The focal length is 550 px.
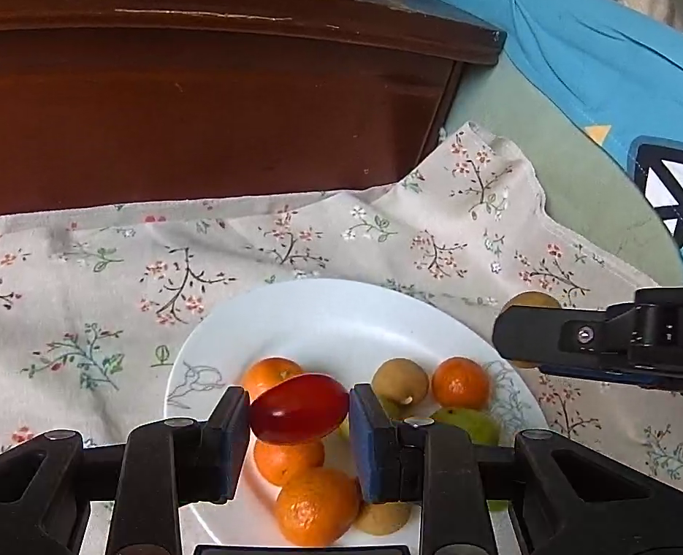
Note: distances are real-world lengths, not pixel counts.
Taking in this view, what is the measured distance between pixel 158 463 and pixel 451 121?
0.409 m

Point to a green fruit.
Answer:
(474,424)

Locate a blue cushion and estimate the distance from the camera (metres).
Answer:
(668, 106), 0.280 metres

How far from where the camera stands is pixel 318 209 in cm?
40.2

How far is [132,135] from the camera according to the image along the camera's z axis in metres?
0.297

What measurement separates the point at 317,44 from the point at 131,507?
0.306m

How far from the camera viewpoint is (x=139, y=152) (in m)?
0.309

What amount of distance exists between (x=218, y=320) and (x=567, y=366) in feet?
0.591

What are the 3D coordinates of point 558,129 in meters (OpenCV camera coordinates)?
(0.154, -0.103, 0.353)

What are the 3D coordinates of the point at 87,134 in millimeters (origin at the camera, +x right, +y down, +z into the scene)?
(-145, -82, 281)

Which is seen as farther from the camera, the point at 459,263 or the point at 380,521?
the point at 459,263

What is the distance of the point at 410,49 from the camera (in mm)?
340

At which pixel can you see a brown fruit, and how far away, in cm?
(399, 381), 26.8 cm

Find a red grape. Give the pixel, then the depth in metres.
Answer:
[298,409], 0.144 metres

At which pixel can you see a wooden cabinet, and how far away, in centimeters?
(128,114), 28.6 centimeters

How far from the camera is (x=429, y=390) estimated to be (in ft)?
0.915

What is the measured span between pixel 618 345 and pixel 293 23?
242 millimetres

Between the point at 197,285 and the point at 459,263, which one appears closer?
the point at 197,285

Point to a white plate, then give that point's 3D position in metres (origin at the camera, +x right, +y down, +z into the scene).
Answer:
[340,318], at (-0.001, 0.023, 0.315)

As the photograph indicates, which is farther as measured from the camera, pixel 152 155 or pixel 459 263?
pixel 459 263

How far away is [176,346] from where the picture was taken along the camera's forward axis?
0.895 feet

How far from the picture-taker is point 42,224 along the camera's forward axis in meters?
0.288

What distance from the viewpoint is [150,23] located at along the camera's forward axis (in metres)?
0.242
